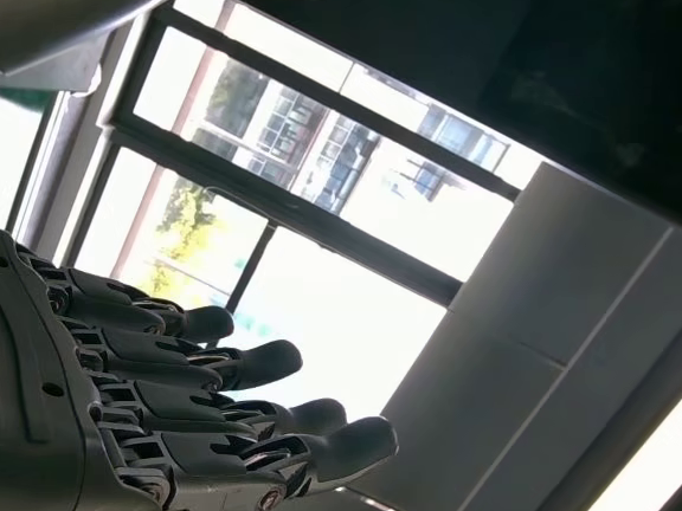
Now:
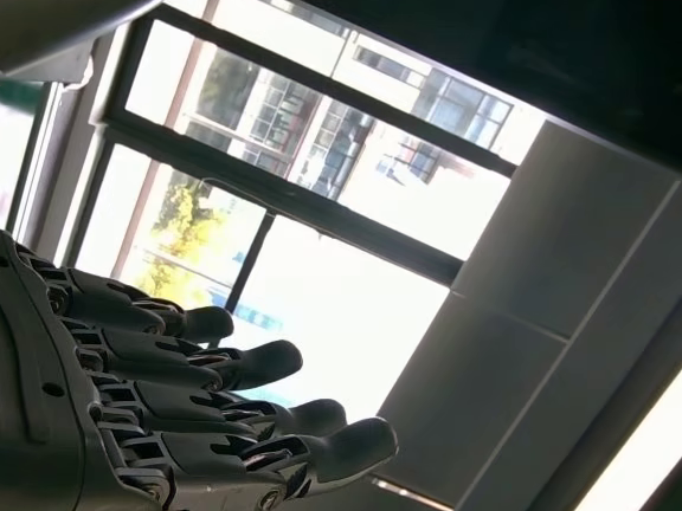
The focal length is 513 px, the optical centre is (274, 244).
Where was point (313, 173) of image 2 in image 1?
[317, 184]
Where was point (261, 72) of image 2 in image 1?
[270, 83]
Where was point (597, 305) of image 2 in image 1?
[595, 333]
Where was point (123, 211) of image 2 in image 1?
[126, 213]
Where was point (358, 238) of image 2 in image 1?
[358, 253]
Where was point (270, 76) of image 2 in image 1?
[279, 87]
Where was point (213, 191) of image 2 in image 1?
[216, 197]
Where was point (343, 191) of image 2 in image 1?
[347, 203]
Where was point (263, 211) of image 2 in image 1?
[265, 221]
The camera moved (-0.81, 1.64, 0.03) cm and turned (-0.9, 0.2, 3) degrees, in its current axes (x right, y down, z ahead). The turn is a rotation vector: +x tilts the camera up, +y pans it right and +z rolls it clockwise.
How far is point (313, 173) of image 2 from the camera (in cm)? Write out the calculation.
In image 1: (317, 184)
Lens distortion: small
Corrected for the turn = (317, 184) rotated by (0.9, -0.2, -3) degrees = (312, 174)
Shift in x = 312 - 313 = -1 px, too small to triangulate
Depth: about 292.2 cm
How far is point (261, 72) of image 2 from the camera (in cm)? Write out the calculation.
In image 1: (270, 83)
Lens distortion: small
Corrected for the turn = (270, 83) rotated by (0.9, -0.2, -3) degrees = (260, 75)
Shift in y = 75 - 72 = 3 px, too small to triangulate
Depth: about 281.5 cm
